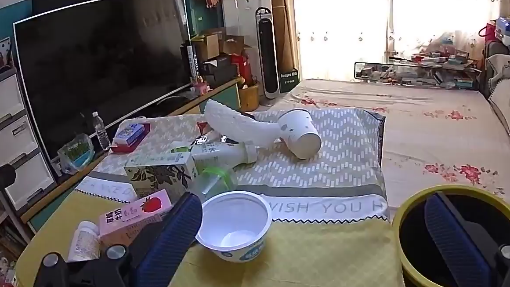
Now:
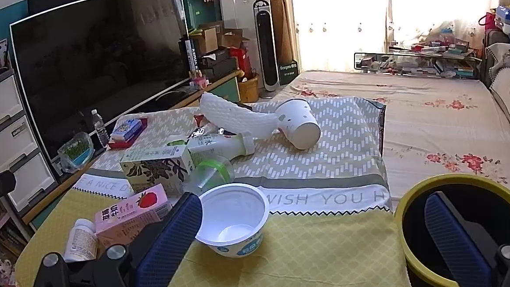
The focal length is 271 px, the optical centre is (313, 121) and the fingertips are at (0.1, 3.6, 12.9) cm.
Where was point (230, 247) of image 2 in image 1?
[233, 252]
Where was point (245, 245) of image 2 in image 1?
[248, 251]
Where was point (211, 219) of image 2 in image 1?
[215, 225]
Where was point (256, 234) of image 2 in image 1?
[259, 241]
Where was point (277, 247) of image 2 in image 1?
[278, 253]
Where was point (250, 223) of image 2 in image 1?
[253, 230]
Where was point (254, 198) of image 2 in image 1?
[257, 205]
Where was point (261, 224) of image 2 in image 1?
[264, 230]
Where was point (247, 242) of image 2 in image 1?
[250, 248]
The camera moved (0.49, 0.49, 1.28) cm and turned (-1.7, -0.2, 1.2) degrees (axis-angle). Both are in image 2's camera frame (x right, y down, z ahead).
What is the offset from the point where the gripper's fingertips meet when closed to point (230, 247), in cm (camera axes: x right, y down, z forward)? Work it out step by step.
Match in image 1: (233, 252)
Lens distortion: too large to triangulate
Depth by eye: about 25.4 cm
Right of the camera: about -8.7 cm
Down from the camera: about 13.3 cm
Offset = (right, down, depth) - fingertips = (-8.7, 13.3, 25.4) - (0.1, 3.6, 12.9) = (-8.8, 9.7, 12.5) cm
Between the fingers? no
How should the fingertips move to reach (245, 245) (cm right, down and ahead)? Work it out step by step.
Match in image 1: (248, 251)
Lens distortion: too large to triangulate
Depth by eye: about 26.3 cm
Right of the camera: about -7.3 cm
Down from the camera: about 13.5 cm
Offset = (right, down, depth) - fingertips = (-7.3, 13.5, 26.3) - (0.1, 3.6, 12.9) = (-7.4, 9.9, 13.4) cm
Between the fingers? no
